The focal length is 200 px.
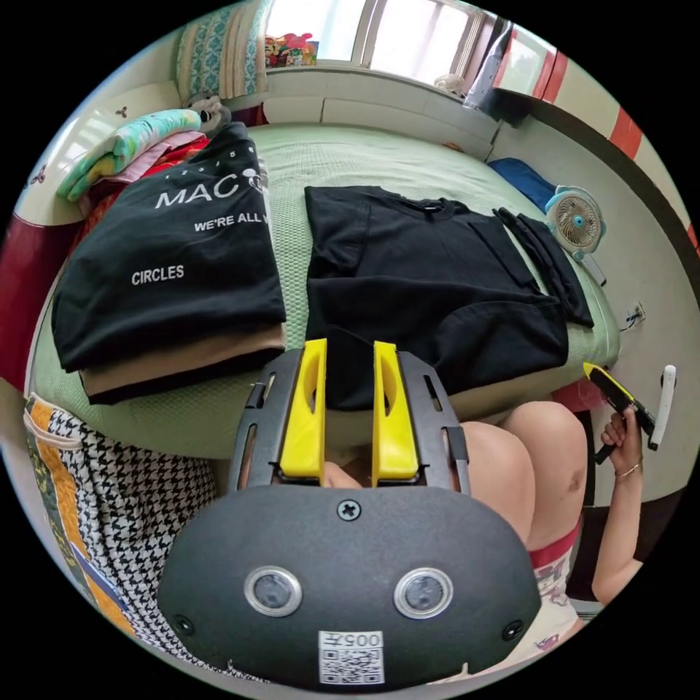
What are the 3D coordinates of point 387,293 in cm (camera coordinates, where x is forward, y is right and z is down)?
(29.0, 4.7, -9.2)

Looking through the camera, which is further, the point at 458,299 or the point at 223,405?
the point at 458,299

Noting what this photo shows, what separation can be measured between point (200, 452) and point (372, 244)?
46.3 cm

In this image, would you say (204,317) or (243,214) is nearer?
(204,317)

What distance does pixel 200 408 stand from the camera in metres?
0.23

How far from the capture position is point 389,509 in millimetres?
47

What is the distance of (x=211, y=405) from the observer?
0.753ft

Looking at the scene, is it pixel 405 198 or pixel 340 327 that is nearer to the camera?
pixel 340 327

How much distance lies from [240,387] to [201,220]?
232 mm

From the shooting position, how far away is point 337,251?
0.32 metres

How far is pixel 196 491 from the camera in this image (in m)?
0.42

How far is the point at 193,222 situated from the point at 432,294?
0.36 meters

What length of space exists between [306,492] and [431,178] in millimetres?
900

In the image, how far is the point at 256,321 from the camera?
0.695 feet

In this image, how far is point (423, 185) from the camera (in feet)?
1.64

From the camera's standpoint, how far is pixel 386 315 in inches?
11.58

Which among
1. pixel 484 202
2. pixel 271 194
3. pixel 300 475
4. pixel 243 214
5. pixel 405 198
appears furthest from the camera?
pixel 484 202

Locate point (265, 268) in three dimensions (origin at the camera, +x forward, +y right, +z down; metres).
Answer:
(0.230, -0.114, -0.110)

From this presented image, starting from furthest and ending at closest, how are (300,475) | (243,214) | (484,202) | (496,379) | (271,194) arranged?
(484,202), (271,194), (496,379), (243,214), (300,475)

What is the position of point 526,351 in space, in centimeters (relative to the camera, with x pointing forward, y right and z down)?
(30.8, 32.8, -0.9)

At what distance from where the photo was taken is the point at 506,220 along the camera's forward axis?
1.567 feet

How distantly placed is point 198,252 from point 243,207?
3.52 inches

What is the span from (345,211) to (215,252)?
0.29m
